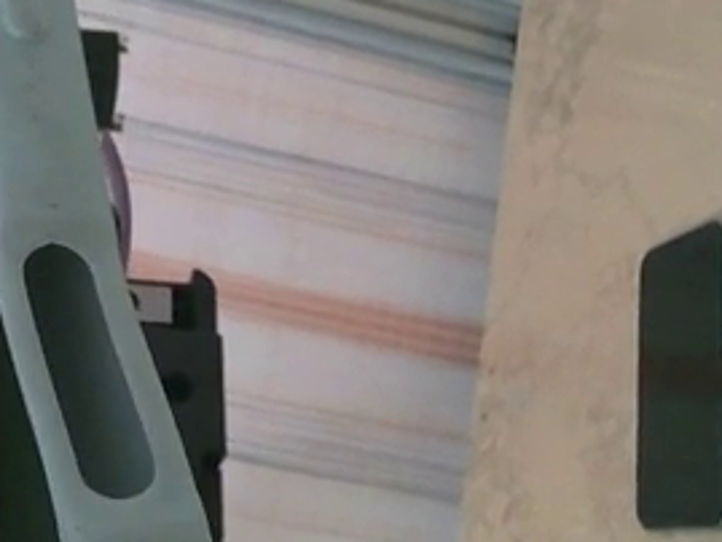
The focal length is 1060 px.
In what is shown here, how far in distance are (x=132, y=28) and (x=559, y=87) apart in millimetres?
320

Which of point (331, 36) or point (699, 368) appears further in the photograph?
point (331, 36)

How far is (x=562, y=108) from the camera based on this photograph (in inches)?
29.46

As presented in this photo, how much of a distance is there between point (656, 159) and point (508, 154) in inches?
7.89

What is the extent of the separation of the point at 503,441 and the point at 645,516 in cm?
18.3

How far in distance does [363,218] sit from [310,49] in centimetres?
14.3

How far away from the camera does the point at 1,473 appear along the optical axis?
0.308 ft

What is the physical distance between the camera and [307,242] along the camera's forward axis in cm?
82.4

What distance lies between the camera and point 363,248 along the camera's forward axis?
0.839 meters

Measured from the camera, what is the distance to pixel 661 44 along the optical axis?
25.35 inches

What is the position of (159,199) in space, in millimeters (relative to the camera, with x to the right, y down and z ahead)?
(-153, -54, 791)

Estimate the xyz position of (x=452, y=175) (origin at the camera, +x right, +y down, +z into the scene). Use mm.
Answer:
(71, -77, 873)

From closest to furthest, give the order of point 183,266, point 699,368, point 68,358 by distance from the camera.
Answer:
point 68,358, point 699,368, point 183,266

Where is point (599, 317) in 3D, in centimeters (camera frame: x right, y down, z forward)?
(13.5, 2.7, 64.2)

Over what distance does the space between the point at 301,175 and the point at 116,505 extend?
0.760 m

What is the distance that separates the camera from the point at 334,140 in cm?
84.4

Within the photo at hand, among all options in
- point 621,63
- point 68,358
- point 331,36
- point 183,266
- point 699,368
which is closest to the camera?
point 68,358

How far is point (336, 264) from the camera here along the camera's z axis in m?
0.830

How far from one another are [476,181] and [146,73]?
0.915ft

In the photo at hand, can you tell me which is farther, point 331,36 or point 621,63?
point 331,36

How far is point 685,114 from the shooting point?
1.983 ft

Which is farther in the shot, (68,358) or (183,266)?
(183,266)

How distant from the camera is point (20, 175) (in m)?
0.090
